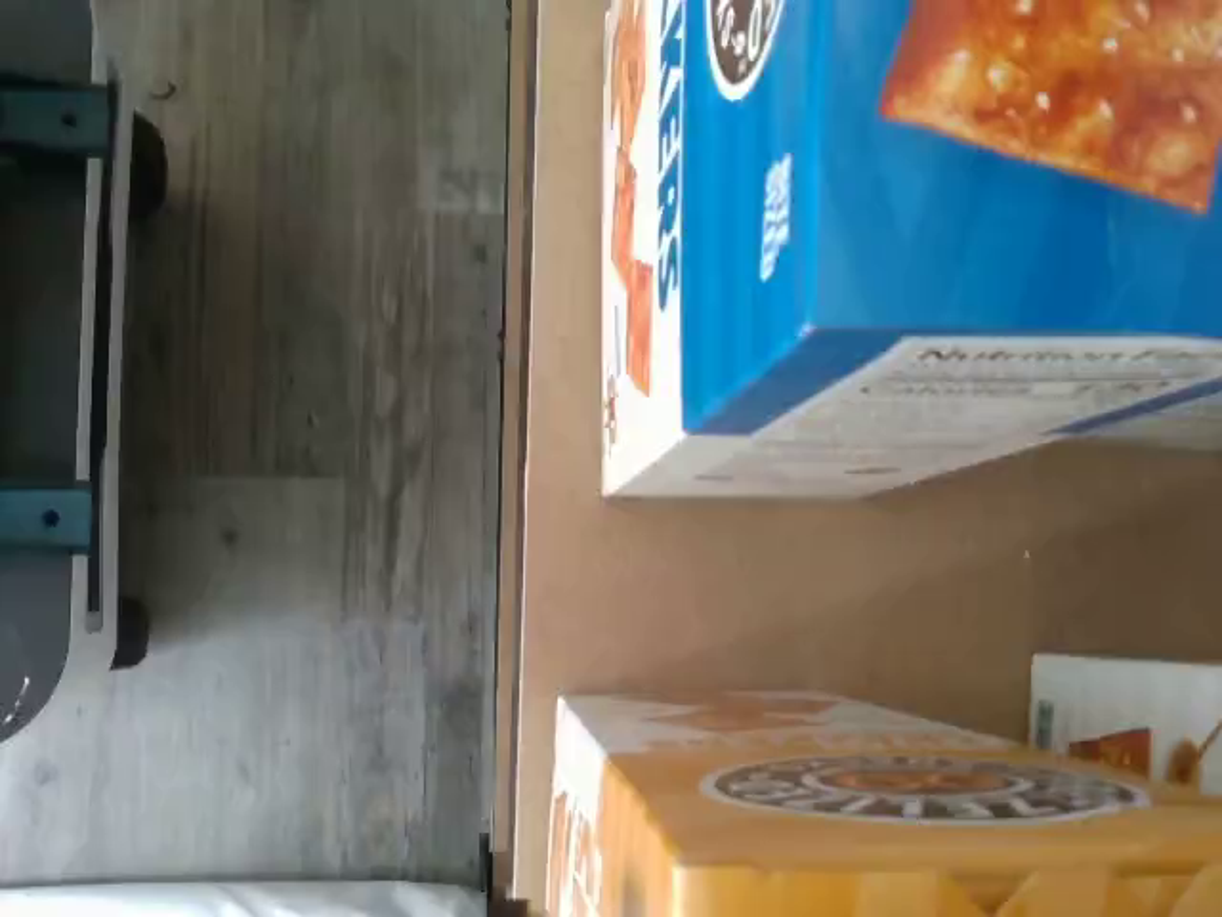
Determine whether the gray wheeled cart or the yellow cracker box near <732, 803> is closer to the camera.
the yellow cracker box
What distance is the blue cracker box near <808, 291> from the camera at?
about 117 mm
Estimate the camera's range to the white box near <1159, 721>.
about 261 mm
